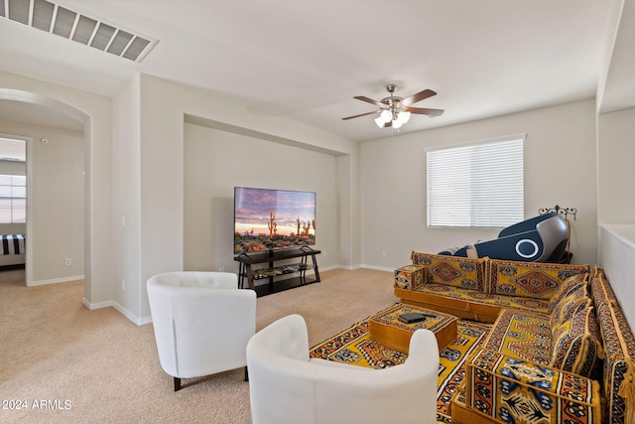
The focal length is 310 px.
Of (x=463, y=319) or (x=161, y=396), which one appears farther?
(x=463, y=319)

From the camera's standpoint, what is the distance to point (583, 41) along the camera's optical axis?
2660mm

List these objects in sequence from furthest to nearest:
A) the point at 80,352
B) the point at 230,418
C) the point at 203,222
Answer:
the point at 203,222
the point at 80,352
the point at 230,418

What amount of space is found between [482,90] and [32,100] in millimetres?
5276

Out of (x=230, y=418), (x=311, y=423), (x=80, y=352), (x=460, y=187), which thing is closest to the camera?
(x=311, y=423)

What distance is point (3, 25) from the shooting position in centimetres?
237

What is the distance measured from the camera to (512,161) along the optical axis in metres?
4.75

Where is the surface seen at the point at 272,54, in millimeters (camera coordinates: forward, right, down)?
(2879, -425, -1484)

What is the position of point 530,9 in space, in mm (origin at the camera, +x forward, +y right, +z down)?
(2252, 1566, -1490)

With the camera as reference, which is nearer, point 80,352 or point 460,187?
point 80,352

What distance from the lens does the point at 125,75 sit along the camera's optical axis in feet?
10.8

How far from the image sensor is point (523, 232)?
3.71 m

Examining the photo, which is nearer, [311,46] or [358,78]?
[311,46]

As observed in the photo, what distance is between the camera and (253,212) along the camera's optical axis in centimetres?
460

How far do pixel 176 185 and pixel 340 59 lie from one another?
2.28 meters

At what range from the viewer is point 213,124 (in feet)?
13.7

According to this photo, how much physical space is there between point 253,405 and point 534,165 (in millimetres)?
5101

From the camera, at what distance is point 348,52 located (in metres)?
2.85

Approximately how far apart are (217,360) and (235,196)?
2633 mm

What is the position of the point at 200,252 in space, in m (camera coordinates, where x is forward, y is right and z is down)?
(4.32, -1.65, 0.57)

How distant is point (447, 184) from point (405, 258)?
159 cm

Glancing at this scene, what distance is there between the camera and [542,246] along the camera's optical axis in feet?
11.5

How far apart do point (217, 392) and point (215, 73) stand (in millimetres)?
2984
